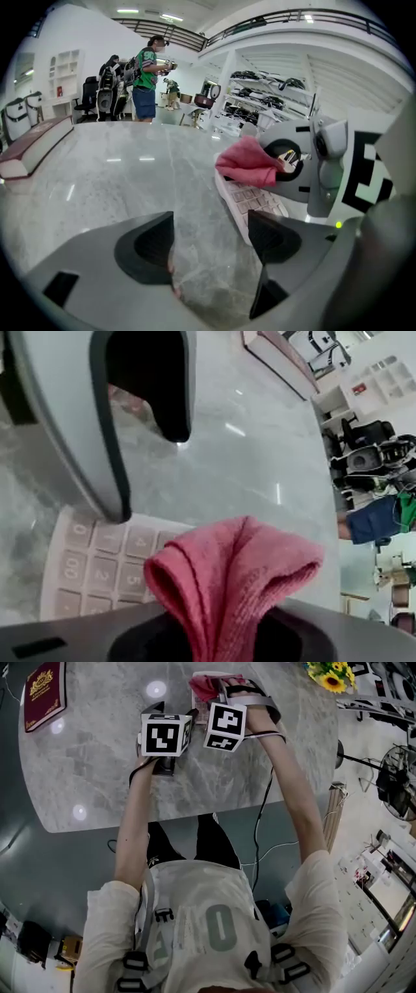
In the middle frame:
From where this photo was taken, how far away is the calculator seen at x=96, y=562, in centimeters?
Roughly 9.3 centimeters.

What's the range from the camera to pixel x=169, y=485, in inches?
Somewhere near 5.7 inches.

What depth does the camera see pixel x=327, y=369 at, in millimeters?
2549 millimeters, roughly.

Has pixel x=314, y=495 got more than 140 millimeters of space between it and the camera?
yes

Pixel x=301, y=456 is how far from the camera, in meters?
That's 0.288 meters.

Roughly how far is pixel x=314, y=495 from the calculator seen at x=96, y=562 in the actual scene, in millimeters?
Looks like 323 millimeters.

